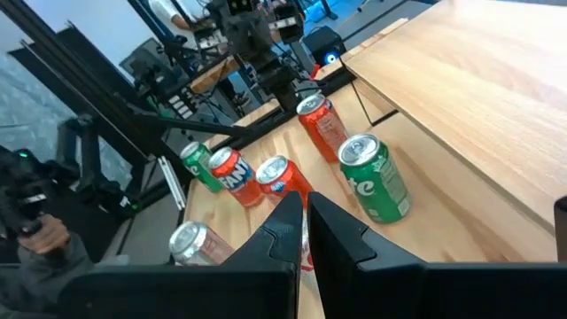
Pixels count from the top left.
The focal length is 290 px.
### If the frame were rotated by two half-turns, where would the tall can at pixel (231, 169) sit relative to the green can at pixel (368, 168), left or right?
left

### If this photo were rotated a quarter turn counterclockwise, would the tall can at pixel (231, 169) end up above or below the green can at pixel (368, 168)?
below

